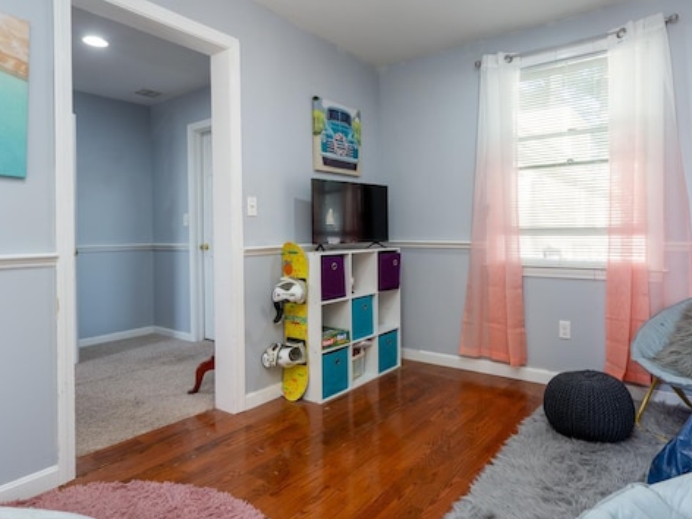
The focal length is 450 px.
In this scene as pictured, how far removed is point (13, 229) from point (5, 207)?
0.09 metres

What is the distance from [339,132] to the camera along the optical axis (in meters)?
3.28

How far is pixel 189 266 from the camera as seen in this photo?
443cm

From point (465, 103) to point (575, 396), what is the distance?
2.17 metres

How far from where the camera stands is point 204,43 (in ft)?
8.03

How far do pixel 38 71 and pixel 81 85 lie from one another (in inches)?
103

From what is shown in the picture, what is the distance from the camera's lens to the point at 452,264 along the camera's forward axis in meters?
3.41

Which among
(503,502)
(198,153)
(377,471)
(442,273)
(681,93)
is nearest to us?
(503,502)

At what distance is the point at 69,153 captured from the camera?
6.32 feet

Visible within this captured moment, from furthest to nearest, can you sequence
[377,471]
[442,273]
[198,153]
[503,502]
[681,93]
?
[198,153] → [442,273] → [681,93] → [377,471] → [503,502]

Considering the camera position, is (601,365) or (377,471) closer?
(377,471)

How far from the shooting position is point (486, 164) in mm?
3100

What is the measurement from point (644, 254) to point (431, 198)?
59.4 inches

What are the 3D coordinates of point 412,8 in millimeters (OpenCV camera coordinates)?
(422, -1577, 2715)

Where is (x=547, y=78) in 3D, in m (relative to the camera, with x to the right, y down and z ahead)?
(1.37, -1.23, 2.90)

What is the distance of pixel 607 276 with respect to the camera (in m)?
2.66

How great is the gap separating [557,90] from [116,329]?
4.42 metres

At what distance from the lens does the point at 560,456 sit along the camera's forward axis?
197 centimetres

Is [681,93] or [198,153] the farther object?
[198,153]

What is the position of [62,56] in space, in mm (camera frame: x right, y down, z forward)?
(-1170, -843, 1881)

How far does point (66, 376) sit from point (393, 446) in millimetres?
1478

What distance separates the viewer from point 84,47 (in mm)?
3210

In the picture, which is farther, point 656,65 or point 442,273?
point 442,273
